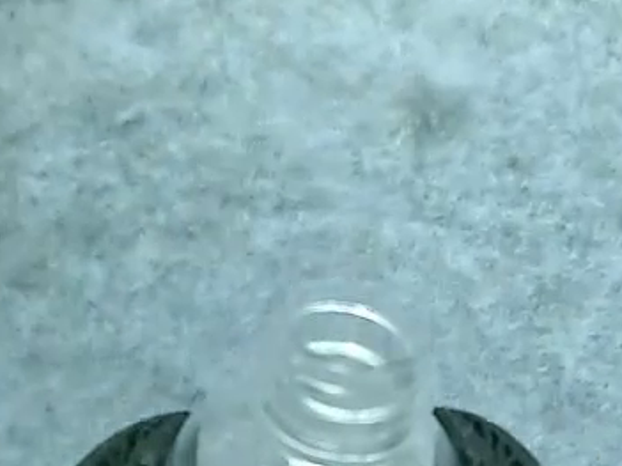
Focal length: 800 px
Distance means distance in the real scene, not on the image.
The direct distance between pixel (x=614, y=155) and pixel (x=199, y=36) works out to 8.7 centimeters.
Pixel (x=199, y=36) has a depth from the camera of 15.6 centimeters.
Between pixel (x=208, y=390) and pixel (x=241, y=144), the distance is 4.9 centimeters.
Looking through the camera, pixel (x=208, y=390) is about 15.9 centimeters away.
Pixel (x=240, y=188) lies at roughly 15.8 centimeters from the camera.
